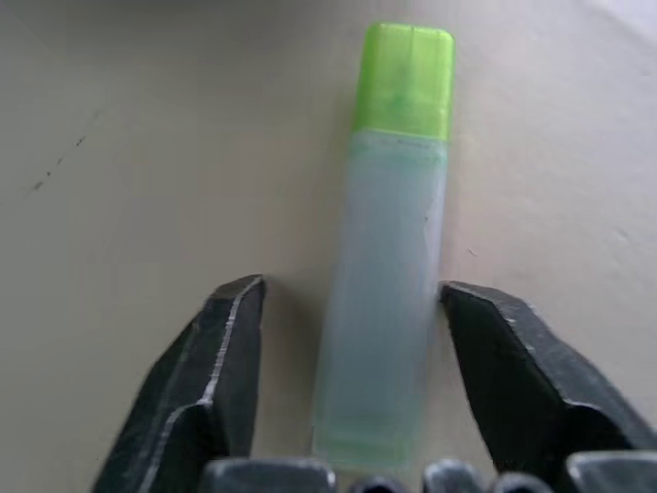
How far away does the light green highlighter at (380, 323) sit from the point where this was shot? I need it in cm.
9.1
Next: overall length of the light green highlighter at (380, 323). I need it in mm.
107
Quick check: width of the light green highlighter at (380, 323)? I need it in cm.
2.3
